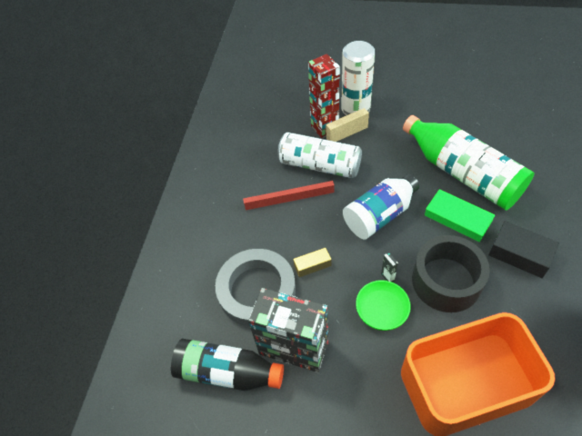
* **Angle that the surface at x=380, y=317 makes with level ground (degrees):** 0 deg
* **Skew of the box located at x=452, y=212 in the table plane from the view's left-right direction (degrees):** 35 deg
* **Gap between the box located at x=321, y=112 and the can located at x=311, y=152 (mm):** 33 mm
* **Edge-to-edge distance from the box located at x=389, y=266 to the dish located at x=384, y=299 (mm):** 5 mm
